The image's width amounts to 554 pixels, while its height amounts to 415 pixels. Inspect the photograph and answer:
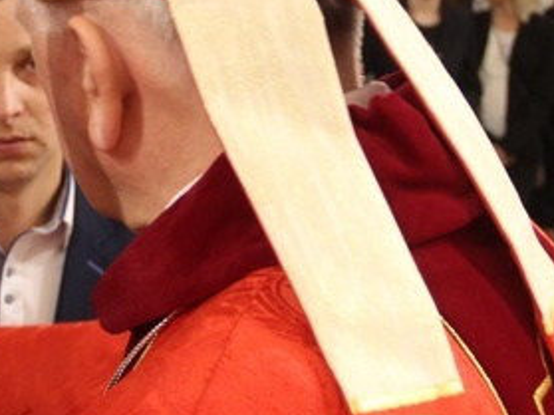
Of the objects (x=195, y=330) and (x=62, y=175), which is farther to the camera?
(x=62, y=175)

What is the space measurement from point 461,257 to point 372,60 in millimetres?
3302

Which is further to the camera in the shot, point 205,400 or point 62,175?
point 62,175

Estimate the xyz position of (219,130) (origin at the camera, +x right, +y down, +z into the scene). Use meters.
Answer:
(-0.05, -0.07, 1.19)

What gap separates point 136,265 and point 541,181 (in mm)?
4725

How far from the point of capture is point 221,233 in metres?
1.26

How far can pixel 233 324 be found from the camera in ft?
3.88

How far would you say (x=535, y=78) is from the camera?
5683 millimetres

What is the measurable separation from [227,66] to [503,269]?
1.21ft

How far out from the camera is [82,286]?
233 centimetres

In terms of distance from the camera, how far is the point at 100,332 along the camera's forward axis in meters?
1.64

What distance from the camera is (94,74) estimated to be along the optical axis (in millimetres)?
1260

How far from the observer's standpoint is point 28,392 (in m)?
1.57

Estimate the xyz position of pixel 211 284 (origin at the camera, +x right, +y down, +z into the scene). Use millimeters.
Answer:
(-61, 71, 1243)

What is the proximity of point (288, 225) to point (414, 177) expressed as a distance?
187 millimetres

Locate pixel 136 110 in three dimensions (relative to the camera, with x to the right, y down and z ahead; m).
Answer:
(-0.14, -0.09, 1.29)

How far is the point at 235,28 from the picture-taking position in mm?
1235

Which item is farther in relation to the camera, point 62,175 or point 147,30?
point 62,175

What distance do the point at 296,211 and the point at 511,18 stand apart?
16.1ft

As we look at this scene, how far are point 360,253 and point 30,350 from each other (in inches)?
22.7

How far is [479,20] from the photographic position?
5831 mm
